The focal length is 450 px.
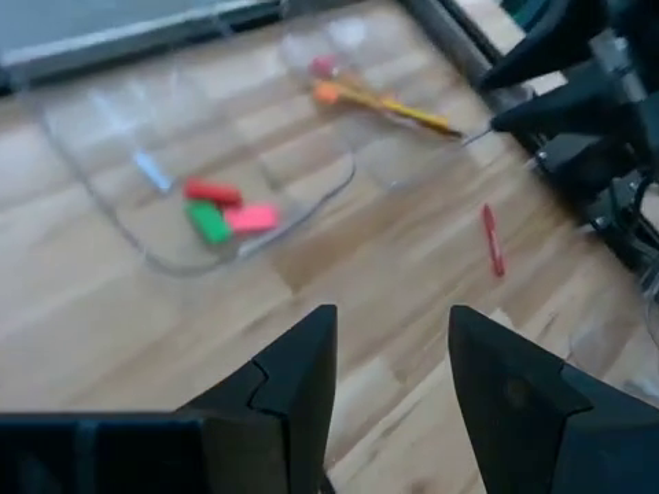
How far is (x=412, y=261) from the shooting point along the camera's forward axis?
44.1cm

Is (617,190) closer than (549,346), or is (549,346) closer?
(549,346)

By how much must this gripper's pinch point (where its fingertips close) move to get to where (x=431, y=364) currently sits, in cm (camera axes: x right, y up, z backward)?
(7.7, -8.8, -29.4)

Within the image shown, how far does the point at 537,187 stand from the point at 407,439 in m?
0.348

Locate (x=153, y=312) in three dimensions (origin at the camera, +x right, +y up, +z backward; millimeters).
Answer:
(-137, -51, -356)

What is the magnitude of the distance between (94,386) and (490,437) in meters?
0.321

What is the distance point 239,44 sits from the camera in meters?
0.486

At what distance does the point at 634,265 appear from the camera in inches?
20.57

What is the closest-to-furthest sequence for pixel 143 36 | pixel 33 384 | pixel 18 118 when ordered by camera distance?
pixel 33 384
pixel 18 118
pixel 143 36

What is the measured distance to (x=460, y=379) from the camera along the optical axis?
0.094 meters

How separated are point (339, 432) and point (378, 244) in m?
0.177

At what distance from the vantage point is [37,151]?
0.380 m

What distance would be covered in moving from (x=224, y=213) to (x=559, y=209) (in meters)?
0.401

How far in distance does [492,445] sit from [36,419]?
71 mm

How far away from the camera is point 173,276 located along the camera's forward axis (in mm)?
371

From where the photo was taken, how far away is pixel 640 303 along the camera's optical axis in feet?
1.669

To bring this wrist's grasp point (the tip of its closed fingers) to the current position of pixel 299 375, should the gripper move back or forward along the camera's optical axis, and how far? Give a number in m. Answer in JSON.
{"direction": "back", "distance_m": 0.038}

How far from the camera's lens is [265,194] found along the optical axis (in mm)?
423

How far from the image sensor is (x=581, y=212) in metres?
0.533

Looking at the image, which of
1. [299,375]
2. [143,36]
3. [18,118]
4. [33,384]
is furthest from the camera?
[143,36]

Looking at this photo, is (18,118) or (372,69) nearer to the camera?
(18,118)

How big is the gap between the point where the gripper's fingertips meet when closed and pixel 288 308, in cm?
28.6

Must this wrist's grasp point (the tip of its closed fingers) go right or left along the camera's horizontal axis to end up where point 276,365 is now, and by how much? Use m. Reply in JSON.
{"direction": "left", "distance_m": 0.026}

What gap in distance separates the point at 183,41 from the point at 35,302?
28.8 cm

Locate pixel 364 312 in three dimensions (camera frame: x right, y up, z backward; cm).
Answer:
(3.3, -6.0, -40.5)

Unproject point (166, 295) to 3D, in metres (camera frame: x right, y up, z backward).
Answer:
(-0.129, -0.039, -0.364)

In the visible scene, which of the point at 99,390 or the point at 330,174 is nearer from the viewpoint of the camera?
the point at 99,390
